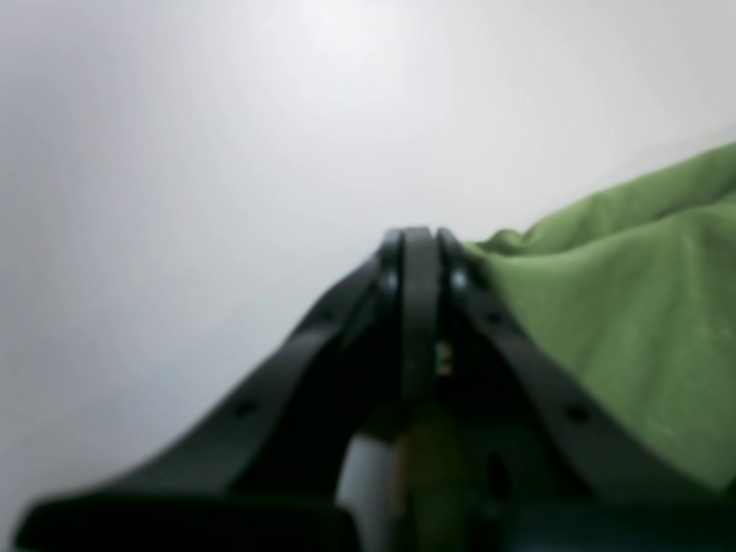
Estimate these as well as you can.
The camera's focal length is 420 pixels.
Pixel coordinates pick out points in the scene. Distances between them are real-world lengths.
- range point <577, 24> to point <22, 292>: 16.3 cm.
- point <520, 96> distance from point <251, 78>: 7.5 cm.
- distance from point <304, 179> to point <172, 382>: 6.0 cm.
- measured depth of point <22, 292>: 9.9 cm.
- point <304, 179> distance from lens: 11.1 cm.
